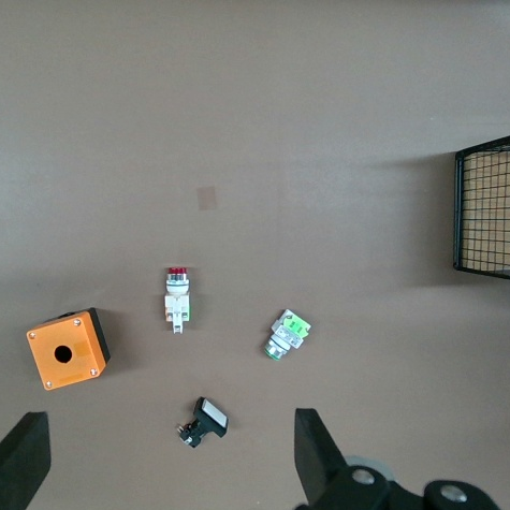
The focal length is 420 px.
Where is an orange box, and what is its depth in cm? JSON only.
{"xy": [70, 349], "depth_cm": 50.2}
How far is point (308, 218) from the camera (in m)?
0.55
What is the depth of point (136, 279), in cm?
55.8
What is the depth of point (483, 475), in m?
0.59
